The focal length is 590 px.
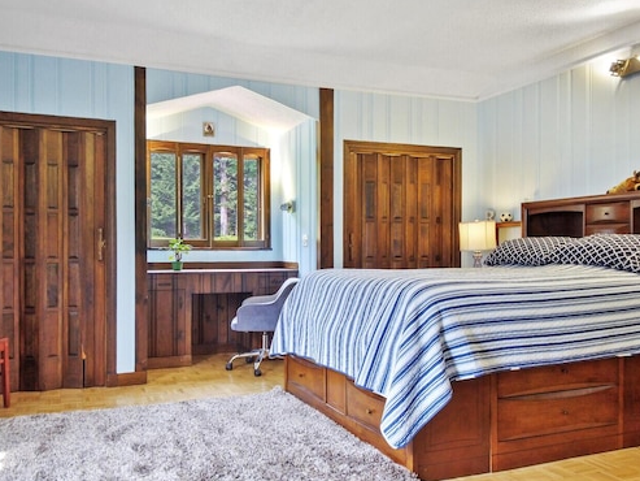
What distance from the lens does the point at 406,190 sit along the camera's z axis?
5.61 meters

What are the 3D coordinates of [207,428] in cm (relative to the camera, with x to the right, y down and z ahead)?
(-62, 103, 318)

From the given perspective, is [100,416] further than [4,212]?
No

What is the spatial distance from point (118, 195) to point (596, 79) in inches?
146

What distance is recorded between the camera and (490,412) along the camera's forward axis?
2.66 m

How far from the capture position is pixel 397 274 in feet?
9.93

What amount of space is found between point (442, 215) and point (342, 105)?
4.71 ft

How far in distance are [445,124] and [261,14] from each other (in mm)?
2358

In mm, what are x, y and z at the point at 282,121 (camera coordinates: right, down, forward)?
(-367, -1146, 5724)

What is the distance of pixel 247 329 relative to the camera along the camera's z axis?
188 inches

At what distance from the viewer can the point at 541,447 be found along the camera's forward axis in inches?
109

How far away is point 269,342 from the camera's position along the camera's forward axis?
5.47 meters

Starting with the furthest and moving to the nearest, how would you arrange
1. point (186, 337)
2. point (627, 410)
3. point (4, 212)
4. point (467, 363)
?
1. point (186, 337)
2. point (4, 212)
3. point (627, 410)
4. point (467, 363)

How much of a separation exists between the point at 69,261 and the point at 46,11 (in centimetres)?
176

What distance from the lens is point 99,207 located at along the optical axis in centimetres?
441

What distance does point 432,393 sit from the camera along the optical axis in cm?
235

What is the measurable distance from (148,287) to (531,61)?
3.82 m

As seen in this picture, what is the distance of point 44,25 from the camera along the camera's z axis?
4145mm

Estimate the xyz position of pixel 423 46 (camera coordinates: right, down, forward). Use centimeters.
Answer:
(83, -155, 482)

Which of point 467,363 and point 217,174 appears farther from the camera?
point 217,174

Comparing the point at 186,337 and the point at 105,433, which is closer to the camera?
the point at 105,433

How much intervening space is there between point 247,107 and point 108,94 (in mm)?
1508

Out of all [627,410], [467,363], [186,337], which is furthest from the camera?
[186,337]
